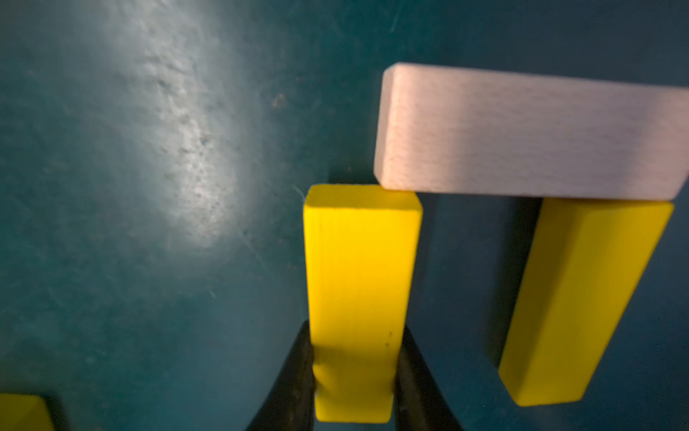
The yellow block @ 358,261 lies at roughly 0.067 m from the camera.
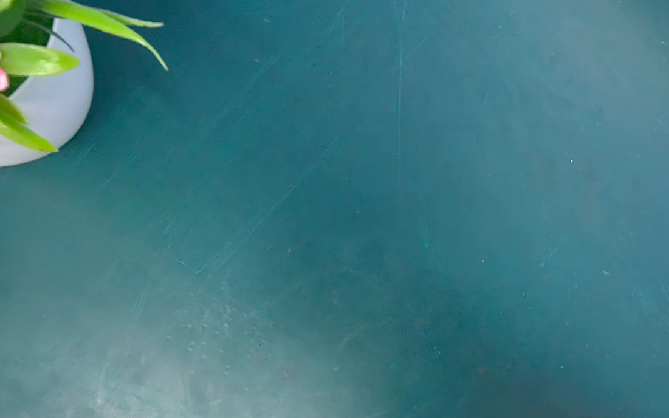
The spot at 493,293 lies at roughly 0.267 m from the camera.
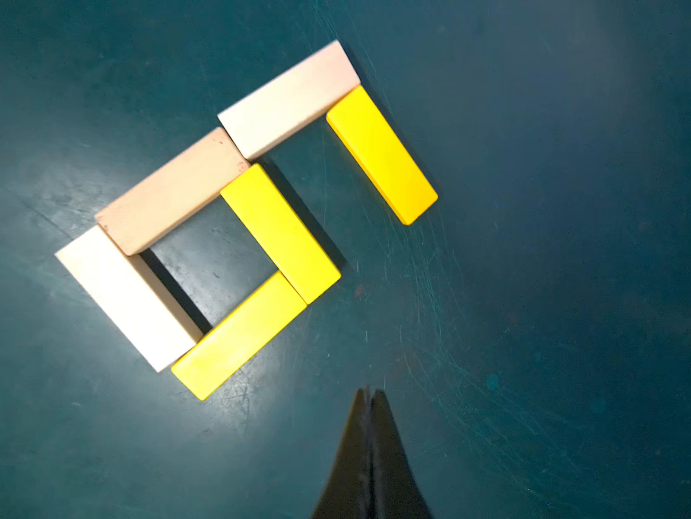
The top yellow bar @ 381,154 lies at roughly 0.200 m from the camera.
